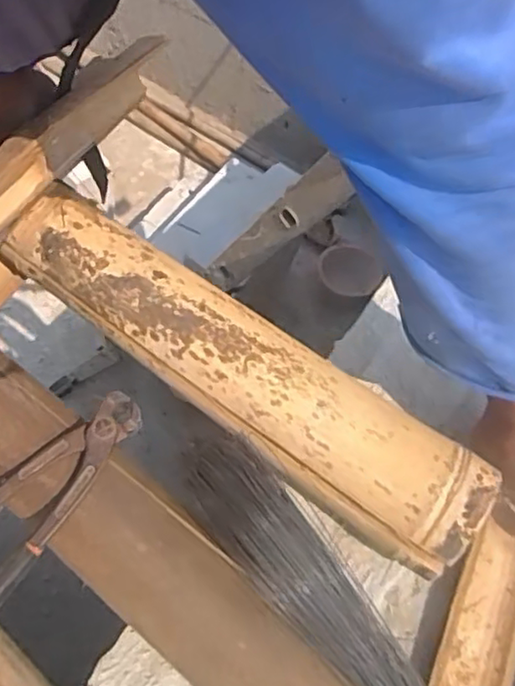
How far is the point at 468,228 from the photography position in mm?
329

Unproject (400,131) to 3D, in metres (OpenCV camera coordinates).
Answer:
(0.056, -0.085, 0.259)

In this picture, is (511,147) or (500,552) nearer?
(511,147)

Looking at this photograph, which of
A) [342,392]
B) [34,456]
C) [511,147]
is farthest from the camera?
[342,392]

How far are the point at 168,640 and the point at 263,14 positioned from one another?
357 millimetres

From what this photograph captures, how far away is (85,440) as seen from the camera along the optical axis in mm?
421

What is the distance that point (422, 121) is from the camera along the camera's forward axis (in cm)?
25.0

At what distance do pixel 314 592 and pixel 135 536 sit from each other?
112 mm

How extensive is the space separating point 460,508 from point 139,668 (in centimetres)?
23.6

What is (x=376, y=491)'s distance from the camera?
1.474ft

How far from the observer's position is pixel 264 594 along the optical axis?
41.0 cm

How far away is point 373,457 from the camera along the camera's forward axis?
45.3 cm

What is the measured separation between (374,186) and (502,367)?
0.516 ft

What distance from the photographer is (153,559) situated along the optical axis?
1.355ft

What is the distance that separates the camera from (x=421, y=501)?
44.5cm

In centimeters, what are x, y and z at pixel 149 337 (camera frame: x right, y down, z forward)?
(-8.4, -0.5, 48.2)

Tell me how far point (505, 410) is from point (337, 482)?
12.0cm

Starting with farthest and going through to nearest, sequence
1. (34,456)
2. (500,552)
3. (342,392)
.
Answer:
(500,552)
(342,392)
(34,456)

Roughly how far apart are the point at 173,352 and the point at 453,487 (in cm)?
20.4

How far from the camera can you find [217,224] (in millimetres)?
2409

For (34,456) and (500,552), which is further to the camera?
(500,552)

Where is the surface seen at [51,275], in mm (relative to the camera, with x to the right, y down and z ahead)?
(-171, -56, 504)
